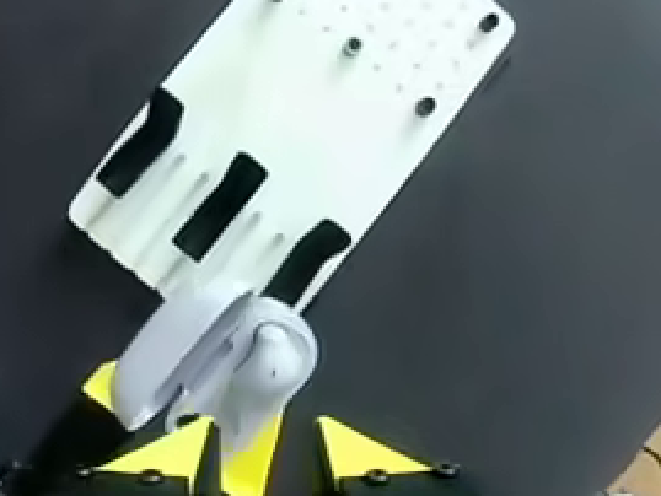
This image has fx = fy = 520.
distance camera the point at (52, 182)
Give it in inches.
12.1 inches
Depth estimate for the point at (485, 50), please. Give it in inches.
13.0 inches
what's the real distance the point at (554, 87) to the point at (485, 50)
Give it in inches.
2.5 inches
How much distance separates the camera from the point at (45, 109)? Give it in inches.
11.8 inches
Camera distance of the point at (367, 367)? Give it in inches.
13.6 inches
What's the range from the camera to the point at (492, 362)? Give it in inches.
14.1 inches
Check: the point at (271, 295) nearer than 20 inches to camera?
Yes
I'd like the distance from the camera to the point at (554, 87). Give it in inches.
13.6 inches
